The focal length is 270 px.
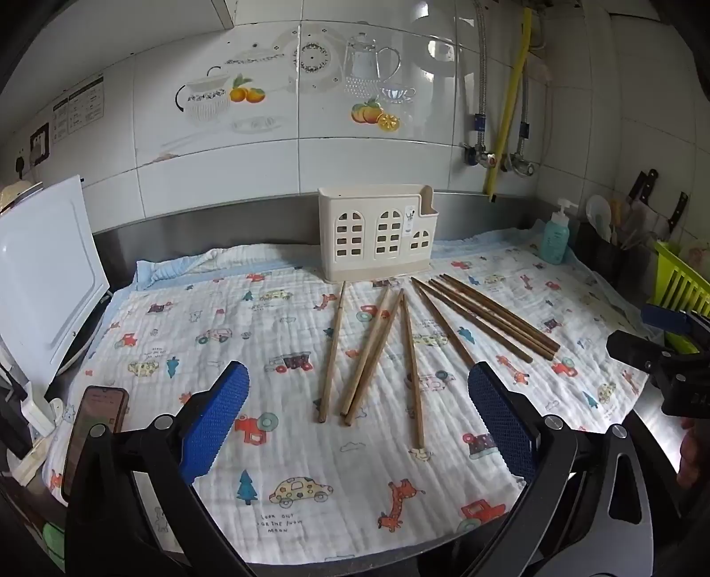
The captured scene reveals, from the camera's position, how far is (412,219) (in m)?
0.413

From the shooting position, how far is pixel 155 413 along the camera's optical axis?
8.17 inches

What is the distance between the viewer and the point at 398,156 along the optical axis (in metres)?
0.512

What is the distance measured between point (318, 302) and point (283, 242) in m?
0.186

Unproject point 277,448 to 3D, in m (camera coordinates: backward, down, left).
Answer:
(-0.203, 0.142, 0.071)

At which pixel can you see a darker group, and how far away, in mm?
(488, 318), 363 mm

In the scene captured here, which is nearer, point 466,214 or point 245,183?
point 245,183

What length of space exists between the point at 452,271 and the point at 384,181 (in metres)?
0.229

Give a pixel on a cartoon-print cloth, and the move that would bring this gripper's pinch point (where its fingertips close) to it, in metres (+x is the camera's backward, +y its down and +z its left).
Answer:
[284, 462], offset (-0.062, 0.114, 0.062)

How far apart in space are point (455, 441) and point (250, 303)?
323mm

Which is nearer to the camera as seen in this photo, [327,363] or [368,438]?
[368,438]

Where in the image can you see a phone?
(99, 407)

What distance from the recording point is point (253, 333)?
1.077ft

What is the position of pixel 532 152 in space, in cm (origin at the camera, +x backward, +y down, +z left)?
(-57.6, -37.3, -48.4)

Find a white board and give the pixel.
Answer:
(45, 275)

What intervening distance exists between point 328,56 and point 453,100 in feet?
0.921

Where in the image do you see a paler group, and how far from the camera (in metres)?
(368, 351), 0.309 metres

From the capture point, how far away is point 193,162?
40.1cm

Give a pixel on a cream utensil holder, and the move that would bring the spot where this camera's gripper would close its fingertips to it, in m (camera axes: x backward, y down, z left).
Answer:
(377,231), offset (-0.276, -0.119, -0.030)

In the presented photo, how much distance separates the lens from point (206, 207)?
17.40 inches

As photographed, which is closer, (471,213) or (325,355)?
(325,355)

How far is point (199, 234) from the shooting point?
454mm

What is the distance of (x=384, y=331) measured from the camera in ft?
1.109
